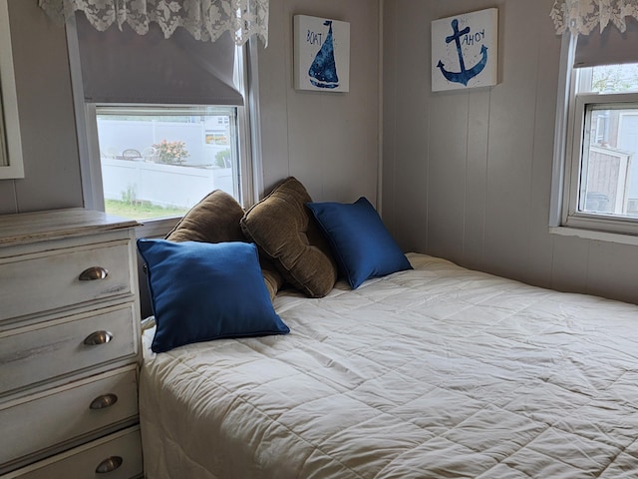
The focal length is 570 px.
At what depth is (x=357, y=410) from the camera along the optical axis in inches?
57.9

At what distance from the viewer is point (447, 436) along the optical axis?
1.34 m

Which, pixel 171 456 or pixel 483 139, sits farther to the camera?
pixel 483 139

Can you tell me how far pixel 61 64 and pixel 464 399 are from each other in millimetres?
1798

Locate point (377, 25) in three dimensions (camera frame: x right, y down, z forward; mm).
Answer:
(326, -1194, 3178)

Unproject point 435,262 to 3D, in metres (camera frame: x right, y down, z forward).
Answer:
(0.60, 0.12, 2.93)

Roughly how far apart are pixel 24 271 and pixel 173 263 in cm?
52

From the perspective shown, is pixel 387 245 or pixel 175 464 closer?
pixel 175 464

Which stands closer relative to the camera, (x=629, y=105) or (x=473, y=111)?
(x=629, y=105)

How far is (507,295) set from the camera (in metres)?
2.41

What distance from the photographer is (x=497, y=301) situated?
2.34 metres

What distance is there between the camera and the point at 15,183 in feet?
6.69

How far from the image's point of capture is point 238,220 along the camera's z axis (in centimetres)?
250

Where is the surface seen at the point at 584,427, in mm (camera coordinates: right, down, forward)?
(643, 454, 1376)

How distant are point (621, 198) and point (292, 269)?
1.43 m

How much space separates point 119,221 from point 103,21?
0.80m

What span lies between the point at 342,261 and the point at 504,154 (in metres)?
0.94

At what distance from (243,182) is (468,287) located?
3.84ft

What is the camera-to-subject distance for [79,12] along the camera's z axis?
83.0 inches

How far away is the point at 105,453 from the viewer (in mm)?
1853

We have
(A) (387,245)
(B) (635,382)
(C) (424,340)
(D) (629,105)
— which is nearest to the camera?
(B) (635,382)

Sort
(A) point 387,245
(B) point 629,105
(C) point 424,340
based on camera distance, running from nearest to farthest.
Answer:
(C) point 424,340 → (B) point 629,105 → (A) point 387,245

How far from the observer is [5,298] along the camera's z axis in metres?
1.56
